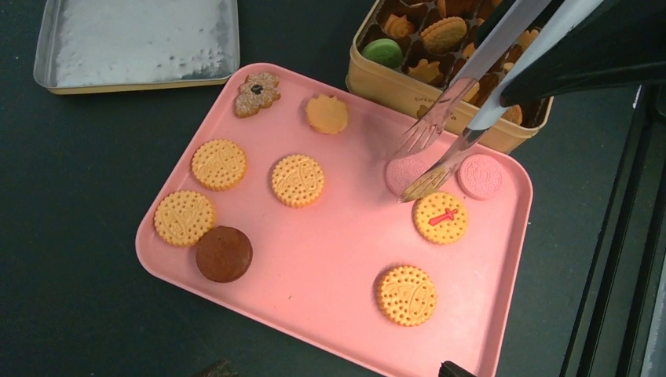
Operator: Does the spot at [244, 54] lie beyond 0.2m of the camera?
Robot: yes
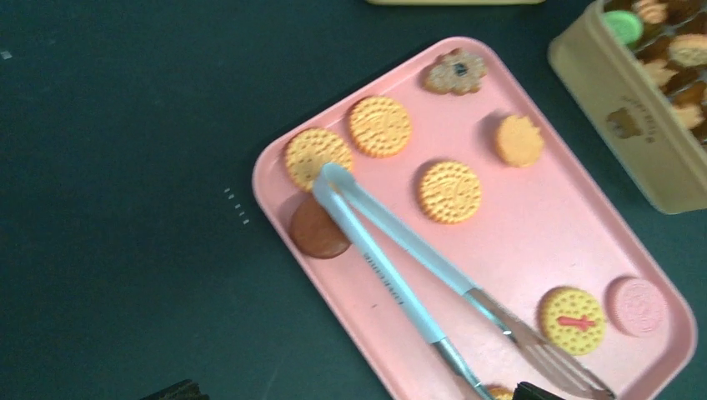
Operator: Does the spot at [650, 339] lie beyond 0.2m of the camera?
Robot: yes
